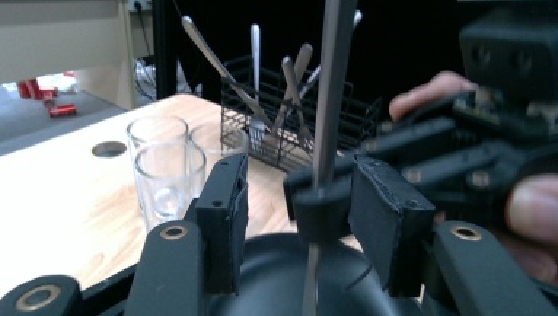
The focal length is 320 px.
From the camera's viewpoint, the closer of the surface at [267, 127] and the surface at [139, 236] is the surface at [139, 236].
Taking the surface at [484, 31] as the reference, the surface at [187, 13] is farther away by 127.8 cm.
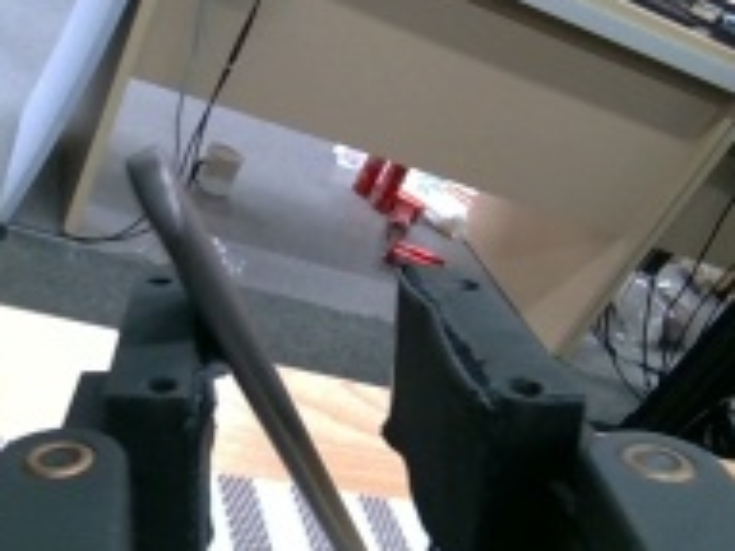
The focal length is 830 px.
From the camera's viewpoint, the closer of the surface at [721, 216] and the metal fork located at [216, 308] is the metal fork located at [216, 308].
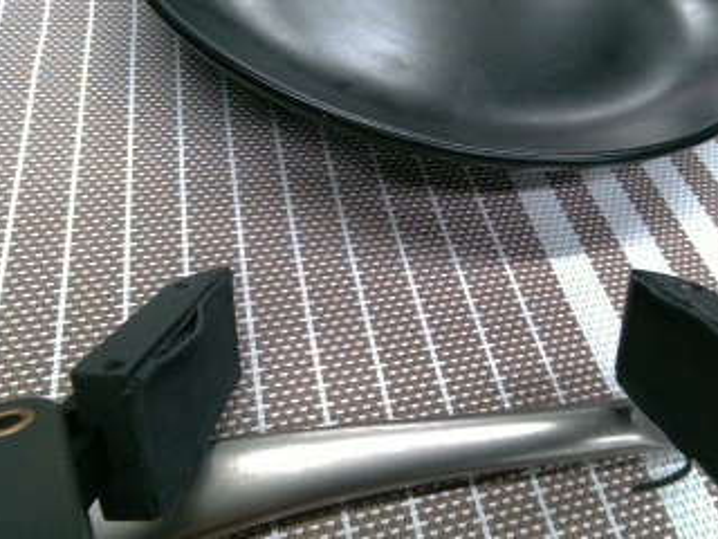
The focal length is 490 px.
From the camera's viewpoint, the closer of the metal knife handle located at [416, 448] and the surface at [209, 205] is the metal knife handle located at [416, 448].
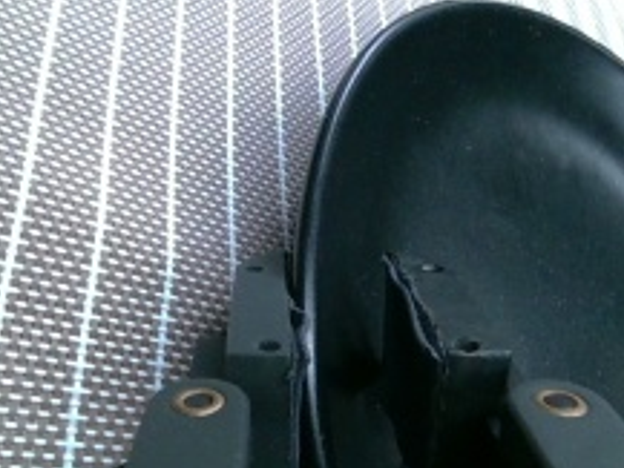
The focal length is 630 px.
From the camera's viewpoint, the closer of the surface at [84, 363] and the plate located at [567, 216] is the surface at [84, 363].
